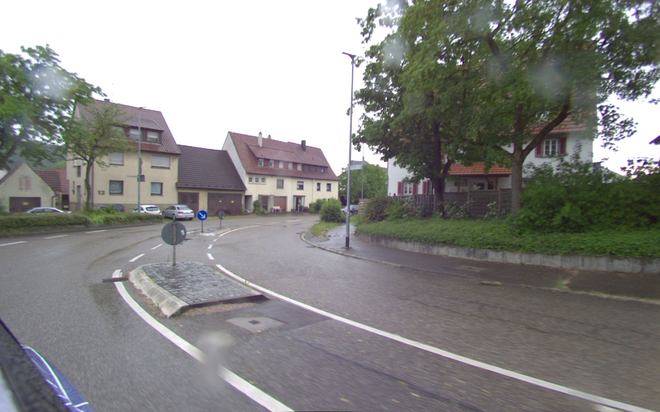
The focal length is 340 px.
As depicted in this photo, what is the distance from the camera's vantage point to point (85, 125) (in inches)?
814

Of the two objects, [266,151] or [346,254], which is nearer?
[346,254]

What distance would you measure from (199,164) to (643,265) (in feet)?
137

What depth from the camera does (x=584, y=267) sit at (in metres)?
9.08

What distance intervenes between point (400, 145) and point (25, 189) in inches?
1224

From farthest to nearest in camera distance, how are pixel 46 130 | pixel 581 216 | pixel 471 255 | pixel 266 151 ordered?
pixel 266 151 → pixel 46 130 → pixel 471 255 → pixel 581 216

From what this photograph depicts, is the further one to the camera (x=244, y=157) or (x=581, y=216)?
(x=244, y=157)

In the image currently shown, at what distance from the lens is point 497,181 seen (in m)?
20.7

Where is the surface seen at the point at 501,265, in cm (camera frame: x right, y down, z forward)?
(530, 177, 1031)

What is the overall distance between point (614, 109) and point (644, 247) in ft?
17.3

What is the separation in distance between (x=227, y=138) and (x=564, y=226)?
43.3m

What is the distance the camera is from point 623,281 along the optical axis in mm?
8049

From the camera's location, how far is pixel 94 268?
361 inches

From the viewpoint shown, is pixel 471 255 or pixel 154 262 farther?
pixel 471 255

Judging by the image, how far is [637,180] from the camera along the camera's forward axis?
33.5 ft

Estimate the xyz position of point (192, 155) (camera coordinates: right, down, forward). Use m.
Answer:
(-16.51, -5.96, 42.80)

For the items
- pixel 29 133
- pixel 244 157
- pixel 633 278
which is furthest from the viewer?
pixel 244 157

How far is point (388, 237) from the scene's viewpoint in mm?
15658

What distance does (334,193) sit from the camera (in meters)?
56.7

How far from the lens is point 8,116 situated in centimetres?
1544

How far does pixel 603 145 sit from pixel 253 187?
38206 mm

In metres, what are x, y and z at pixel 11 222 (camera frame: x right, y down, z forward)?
(-15.80, 0.86, 17.28)

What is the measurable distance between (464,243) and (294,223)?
23.9m
